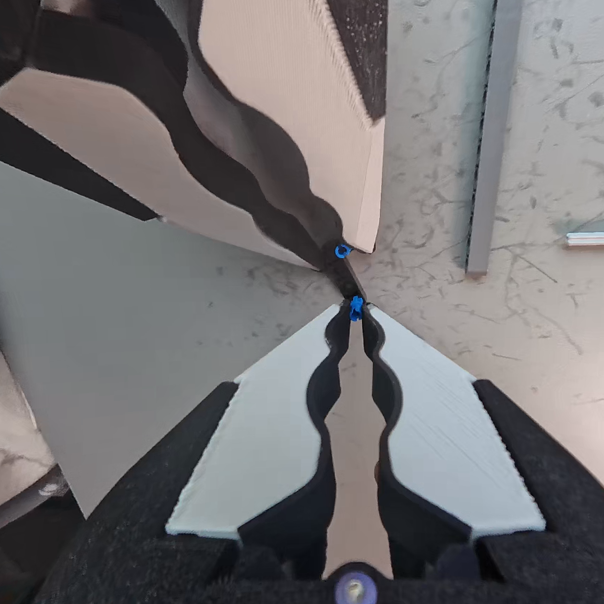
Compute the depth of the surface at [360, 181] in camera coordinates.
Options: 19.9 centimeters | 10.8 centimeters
10.8 centimeters
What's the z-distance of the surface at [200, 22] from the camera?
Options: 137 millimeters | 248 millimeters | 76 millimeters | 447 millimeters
76 millimeters
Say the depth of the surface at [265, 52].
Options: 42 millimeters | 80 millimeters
80 millimeters
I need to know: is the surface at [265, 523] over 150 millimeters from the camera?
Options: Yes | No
No
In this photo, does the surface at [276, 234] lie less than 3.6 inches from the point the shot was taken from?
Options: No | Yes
No
